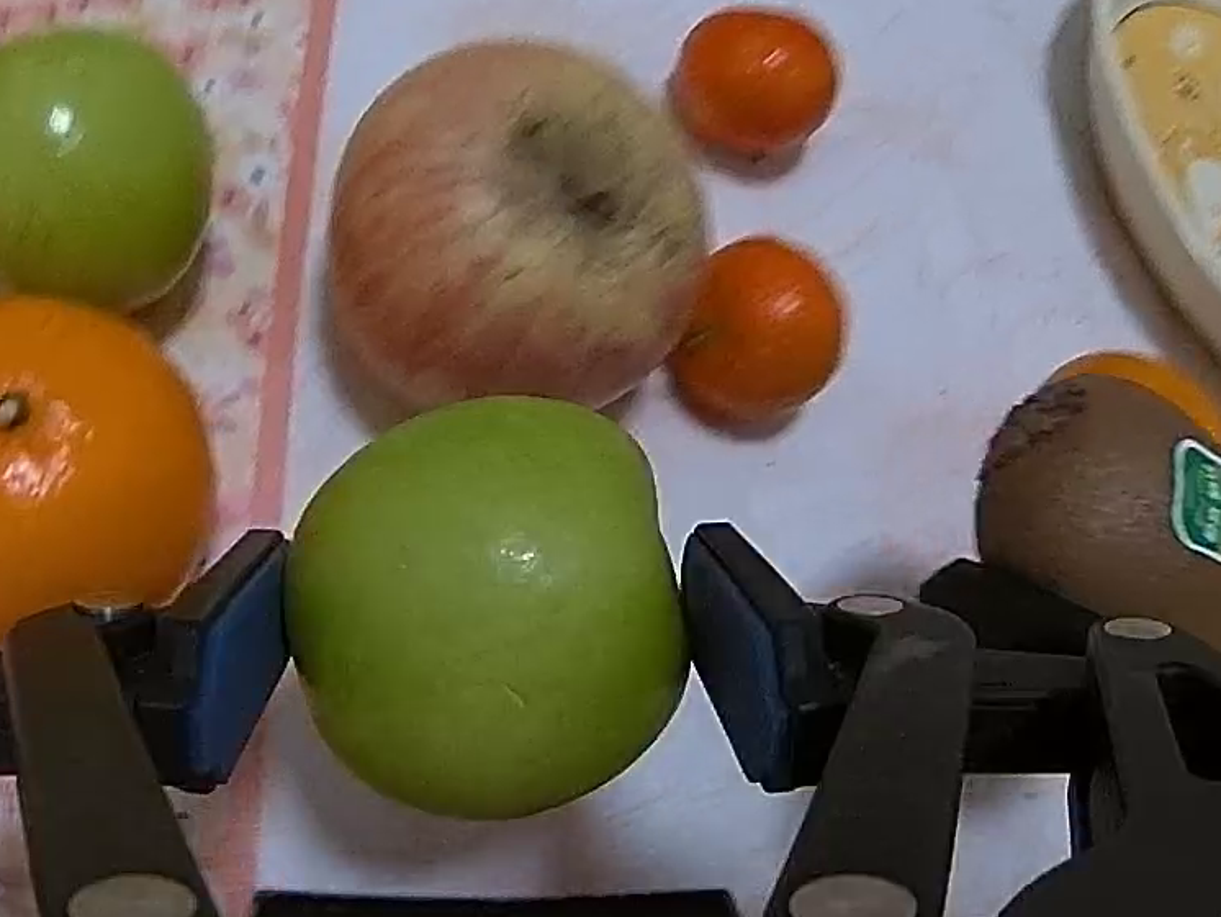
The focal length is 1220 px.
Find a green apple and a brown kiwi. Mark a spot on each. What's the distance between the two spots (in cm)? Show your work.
Green apple: at (482, 587), depth ≈ 12.5 cm
Brown kiwi: at (1082, 483), depth ≈ 16.1 cm
Difference across the image ≈ 8.7 cm
Depth difference = 16.1 − 12.5 = 3.6 cm
Total distance = √(difference across the image² + depth difference²) = √(8.7² + 3.6²) = 9.4 cm
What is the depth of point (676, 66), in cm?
30.8
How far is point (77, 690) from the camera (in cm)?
9.2
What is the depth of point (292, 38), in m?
0.28
